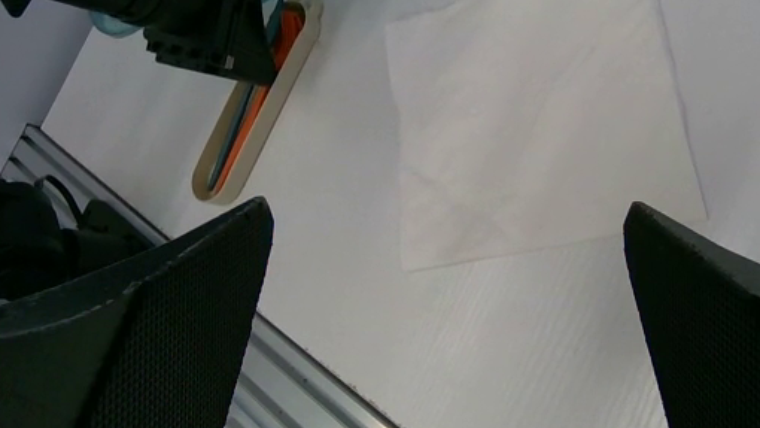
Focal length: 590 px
> right or left: where does the paper napkin at (544, 118) have to go to get to the slim beige holder at (228, 167)?
1. right
2. left
2.
> Is 49 centimeters forward too far, in the sense that the gripper's fingertips would go past the slim beige holder at (228, 167)?
1. No
2. Yes
2.
> Along the gripper's pointing axis, does a displacement of 7.7 centimeters bring the fingertips beyond the plane level with the paper napkin at (544, 118)?
1. Yes
2. No
2.
